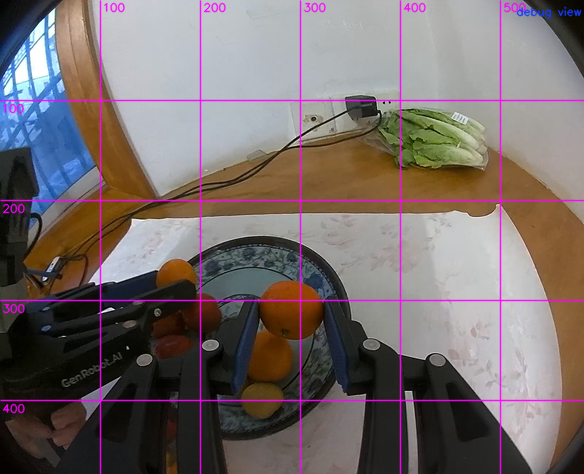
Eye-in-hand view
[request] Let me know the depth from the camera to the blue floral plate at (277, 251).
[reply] 8.0 inches
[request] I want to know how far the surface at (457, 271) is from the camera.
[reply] 6.1 inches
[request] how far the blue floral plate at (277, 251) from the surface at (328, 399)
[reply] 5.1 inches
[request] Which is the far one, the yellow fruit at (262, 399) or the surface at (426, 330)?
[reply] The surface at (426, 330)
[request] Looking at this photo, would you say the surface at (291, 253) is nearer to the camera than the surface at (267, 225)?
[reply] Yep
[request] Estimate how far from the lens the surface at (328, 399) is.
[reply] 4.6 inches
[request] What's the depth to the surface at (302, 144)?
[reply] 17.2 inches
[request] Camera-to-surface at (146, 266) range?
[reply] 9.9 inches
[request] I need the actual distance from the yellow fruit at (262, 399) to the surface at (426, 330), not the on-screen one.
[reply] 4.7 inches
